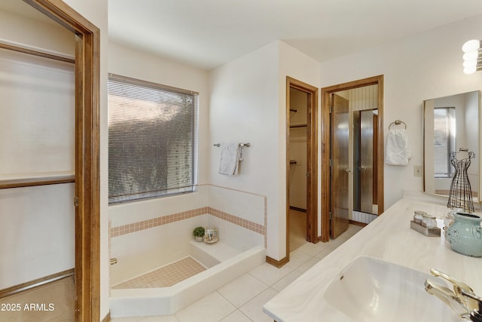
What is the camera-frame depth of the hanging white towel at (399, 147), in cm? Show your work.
Edge pixels: (397, 128), (397, 165)
Actual span parallel to the image plane ≈ 37.8 cm
Span in pixels = 165 - 128 = 37 px
Focal length ≈ 200 px
Distance = focal length · actual span / span in pixels = 200 · 37.8 / 37 = 204.3 cm
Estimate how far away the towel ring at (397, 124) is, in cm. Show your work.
Edge pixels: (388, 126), (406, 126)
Actual span parallel to the image plane ≈ 19.4 cm
Span in pixels = 406 - 388 = 18 px
Distance = focal length · actual span / span in pixels = 200 · 19.4 / 18 = 215.6 cm
